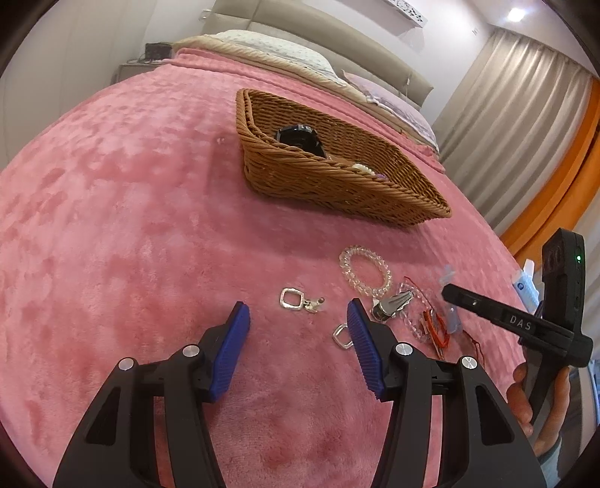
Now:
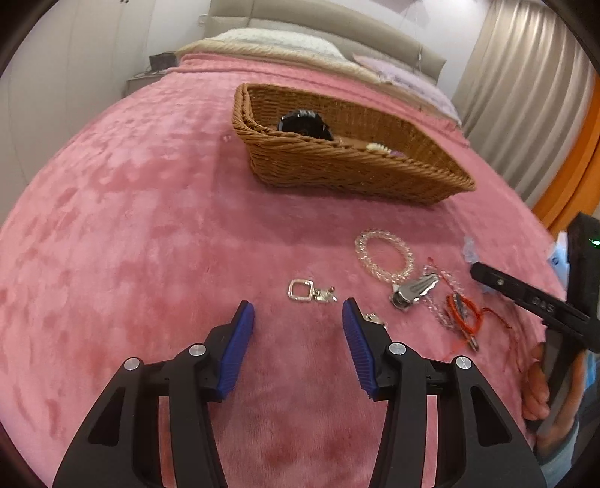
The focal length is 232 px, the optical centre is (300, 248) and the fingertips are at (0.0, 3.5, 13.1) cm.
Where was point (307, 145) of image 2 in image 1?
[307, 161]
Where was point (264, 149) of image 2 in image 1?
[265, 159]
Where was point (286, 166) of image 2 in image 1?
[282, 178]
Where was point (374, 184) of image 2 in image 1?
[358, 204]
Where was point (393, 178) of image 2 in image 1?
[377, 200]
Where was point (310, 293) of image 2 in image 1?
[300, 303]
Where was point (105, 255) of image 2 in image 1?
[93, 247]
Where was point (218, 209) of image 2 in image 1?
[212, 213]
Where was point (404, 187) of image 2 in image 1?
[386, 209]
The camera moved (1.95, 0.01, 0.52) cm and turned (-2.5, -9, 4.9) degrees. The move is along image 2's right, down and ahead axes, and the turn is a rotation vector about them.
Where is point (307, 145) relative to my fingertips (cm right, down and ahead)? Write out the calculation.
In image 1: (307, 161)
Lens distortion: small
With the camera's turn undone = (307, 161) rotated by (2.5, 9, -4.9) degrees = (336, 146)
Parallax in x = 336 - 307 = 29 px
Pixels from centre = 336 - 300 = 36 px
Depth = (focal length * move right - pixels from centre * move ahead) / parallax = (232 * 1.95 - 36 * 0.52) / 29 = (452.4 - 18.72) / 29 = 433.68 / 29 = 15.0 cm
Right of the camera: about 0.5 cm
Down from the camera: about -7.1 cm
From the fingertips = (right, down, depth) - fingertips = (0.5, -7.1, 15.0) - (0.0, 3.5, 13.1) = (0.5, -10.6, 1.9) cm
Between the fingers? no
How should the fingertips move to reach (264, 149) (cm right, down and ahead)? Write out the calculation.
In image 1: (265, 159)
Lens distortion: small
With the camera's turn undone = (265, 159) rotated by (2.5, 9, -4.9) degrees = (293, 150)
Parallax in x = 293 - 264 = 29 px
Pixels from centre = 293 - 300 = -7 px
Depth = (focal length * move right - pixels from centre * move ahead) / parallax = (232 * 1.95 - (-7) * 0.52) / 29 = (452.4 - (-3.64)) / 29 = 456.04 / 29 = 15.7 cm
Right of the camera: about -2.7 cm
Down from the camera: about -7.2 cm
From the fingertips = (right, down, depth) - fingertips = (-2.7, -7.2, 15.7) - (0.0, 3.5, 13.1) = (-2.7, -10.7, 2.6) cm
Between the fingers? no
